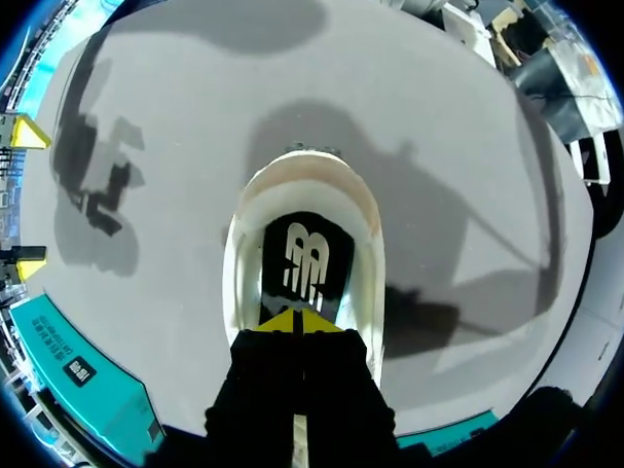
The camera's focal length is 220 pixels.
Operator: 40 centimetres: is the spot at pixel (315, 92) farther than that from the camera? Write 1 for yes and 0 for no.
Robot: 0
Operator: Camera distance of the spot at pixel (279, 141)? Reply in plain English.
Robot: Somewhere near 17 centimetres.
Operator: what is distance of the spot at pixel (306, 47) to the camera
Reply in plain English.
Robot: The depth is 16 centimetres.
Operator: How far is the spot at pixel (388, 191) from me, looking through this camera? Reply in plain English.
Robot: I'd estimate 18 centimetres.
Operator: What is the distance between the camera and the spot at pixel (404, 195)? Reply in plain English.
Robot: It's roughly 18 centimetres from the lens.
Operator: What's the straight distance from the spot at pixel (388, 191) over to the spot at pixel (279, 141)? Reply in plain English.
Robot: About 10 centimetres, straight-line.
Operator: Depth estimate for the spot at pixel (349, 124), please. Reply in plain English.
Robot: Looks like 17 centimetres.
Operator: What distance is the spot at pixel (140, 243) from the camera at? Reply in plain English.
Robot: It's 18 centimetres away.
